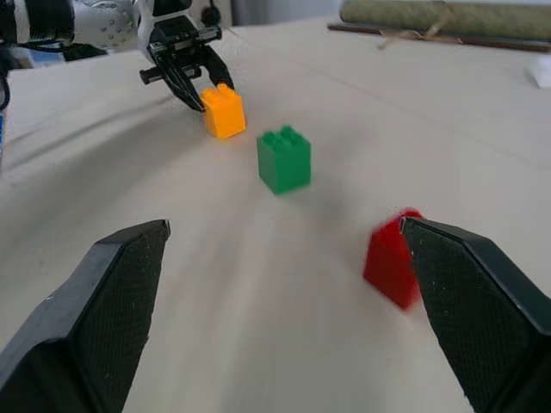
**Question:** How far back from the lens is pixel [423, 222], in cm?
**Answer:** 9.3 centimeters

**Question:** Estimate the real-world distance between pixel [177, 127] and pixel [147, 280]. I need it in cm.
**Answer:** 30.9 centimeters

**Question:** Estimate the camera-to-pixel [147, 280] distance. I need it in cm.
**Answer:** 8.5 centimeters

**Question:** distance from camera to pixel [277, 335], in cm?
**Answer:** 17.2 centimeters

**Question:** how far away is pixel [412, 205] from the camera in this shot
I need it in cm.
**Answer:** 24.4 centimeters

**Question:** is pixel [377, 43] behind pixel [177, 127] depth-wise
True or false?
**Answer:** true

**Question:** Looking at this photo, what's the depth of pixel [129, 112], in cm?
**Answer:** 40.6 centimeters

